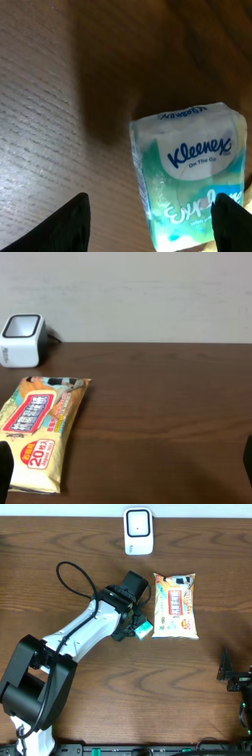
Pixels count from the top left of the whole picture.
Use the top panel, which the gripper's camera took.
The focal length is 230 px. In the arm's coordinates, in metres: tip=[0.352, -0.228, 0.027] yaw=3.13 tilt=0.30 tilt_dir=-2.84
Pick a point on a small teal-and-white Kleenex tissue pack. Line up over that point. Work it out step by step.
Small teal-and-white Kleenex tissue pack: pixel (193, 174)
Spot straight below the gripper: (143, 195)
Gap right in the image ≈ 0.021 m
Gap up in the image ≈ 0.011 m
Image right, in the arm's axes = (cos(yaw), sin(yaw)) = (cos(3.13), sin(3.13)) = (-1.000, 0.012)
Image up, in the arm's axes = (-sin(yaw), cos(yaw)) = (-0.012, -1.000)
Move = gap right × image right + gap up × image up = 0.021 × (-1.000, 0.012) + 0.011 × (-0.012, -1.000) = (-0.021, -0.011) m
New position = tip + move = (0.352, -0.228) + (-0.021, -0.011) = (0.331, -0.239) m
Distance to move = √((-0.021)² + (-0.011)²) = 0.024 m
Lined up before moving (within 0.02 m)? 0.024 ≥ 0.02, so no
